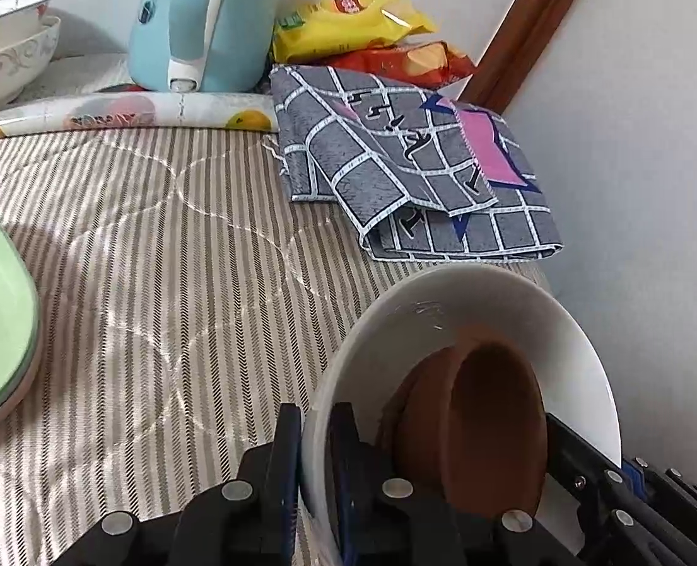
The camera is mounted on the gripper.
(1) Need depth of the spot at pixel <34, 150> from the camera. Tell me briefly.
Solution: 22.9 cm, roughly.
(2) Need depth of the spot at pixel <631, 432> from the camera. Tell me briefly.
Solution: 35.3 cm, roughly.
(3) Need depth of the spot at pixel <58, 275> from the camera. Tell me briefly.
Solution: 18.7 cm, roughly.
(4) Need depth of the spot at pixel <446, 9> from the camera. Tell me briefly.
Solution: 44.5 cm, roughly.
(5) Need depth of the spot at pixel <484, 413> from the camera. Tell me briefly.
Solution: 12.2 cm, roughly.
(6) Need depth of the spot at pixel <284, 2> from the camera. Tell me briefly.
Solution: 38.8 cm, roughly.
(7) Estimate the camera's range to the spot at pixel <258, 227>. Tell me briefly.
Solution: Roughly 26.5 cm.
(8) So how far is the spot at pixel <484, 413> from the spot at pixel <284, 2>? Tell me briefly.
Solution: About 49.3 cm, straight-line.
